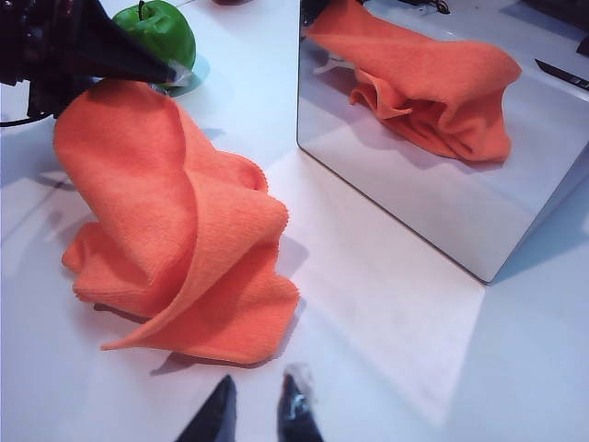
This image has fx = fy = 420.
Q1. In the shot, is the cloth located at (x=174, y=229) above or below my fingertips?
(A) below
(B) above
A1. (B) above

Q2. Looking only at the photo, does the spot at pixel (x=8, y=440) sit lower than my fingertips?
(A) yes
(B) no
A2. (A) yes

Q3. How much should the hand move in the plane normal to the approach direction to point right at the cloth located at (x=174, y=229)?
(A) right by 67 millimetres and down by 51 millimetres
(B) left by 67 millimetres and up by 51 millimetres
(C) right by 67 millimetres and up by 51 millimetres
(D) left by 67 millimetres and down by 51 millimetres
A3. (D) left by 67 millimetres and down by 51 millimetres

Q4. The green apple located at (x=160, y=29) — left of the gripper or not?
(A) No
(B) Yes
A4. (B) Yes

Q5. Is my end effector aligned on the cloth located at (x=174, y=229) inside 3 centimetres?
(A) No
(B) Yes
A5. (A) No

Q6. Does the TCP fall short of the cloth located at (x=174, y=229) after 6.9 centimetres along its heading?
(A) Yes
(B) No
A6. (A) Yes

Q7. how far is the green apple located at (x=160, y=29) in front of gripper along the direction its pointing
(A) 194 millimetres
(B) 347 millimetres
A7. (B) 347 millimetres

